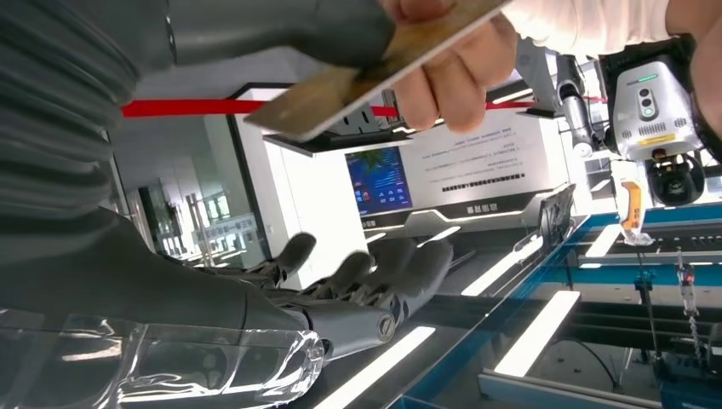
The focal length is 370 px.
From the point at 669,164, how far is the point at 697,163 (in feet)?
0.324

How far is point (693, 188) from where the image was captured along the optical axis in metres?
1.565

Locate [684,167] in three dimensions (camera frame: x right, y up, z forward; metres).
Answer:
(1.383, 0.179, 1.548)

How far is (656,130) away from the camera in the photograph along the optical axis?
4.818 feet

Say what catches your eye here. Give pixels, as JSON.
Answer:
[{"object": "ID card", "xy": [366, 73]}]

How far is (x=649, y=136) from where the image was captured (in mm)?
1492

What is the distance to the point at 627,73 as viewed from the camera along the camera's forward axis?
1.466 m

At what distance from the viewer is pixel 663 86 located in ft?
4.592

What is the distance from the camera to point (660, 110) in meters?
1.429

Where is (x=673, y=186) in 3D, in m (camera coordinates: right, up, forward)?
(1.395, 0.103, 1.612)

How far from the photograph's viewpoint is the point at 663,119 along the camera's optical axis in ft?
4.706

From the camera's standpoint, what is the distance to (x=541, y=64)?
2.816 metres
